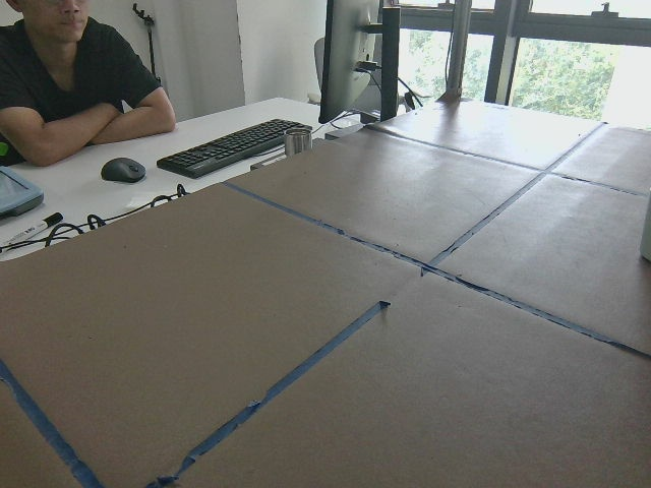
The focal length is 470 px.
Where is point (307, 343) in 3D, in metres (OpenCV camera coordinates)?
(-0.017, 0.093, 0.454)

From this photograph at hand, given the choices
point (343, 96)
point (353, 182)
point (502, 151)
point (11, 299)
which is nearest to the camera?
point (11, 299)

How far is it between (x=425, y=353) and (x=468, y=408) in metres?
0.07

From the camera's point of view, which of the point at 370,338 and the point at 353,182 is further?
the point at 353,182

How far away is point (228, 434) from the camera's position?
1.195ft

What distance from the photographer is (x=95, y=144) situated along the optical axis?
1242 millimetres

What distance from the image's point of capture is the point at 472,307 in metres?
0.50

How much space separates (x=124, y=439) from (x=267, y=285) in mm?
223

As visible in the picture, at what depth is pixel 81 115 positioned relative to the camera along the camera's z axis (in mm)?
1201

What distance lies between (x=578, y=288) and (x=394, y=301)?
208 mm

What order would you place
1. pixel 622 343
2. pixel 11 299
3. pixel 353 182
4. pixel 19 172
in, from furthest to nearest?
pixel 19 172
pixel 353 182
pixel 11 299
pixel 622 343

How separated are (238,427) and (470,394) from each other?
192 millimetres

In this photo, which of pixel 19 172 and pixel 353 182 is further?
pixel 19 172

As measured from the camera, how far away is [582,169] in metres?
0.84

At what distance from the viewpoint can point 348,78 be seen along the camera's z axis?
1027 millimetres

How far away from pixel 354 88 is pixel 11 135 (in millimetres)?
790

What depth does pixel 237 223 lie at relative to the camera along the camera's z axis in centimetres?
67.2

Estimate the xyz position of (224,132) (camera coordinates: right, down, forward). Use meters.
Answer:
(-0.286, -0.321, 1.331)

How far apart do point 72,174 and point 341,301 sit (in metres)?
0.84

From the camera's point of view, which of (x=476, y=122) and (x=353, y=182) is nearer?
(x=353, y=182)

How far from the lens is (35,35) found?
113.0cm

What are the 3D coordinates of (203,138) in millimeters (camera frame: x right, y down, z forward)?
(-331, -293, 1285)

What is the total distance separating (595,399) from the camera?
0.39m
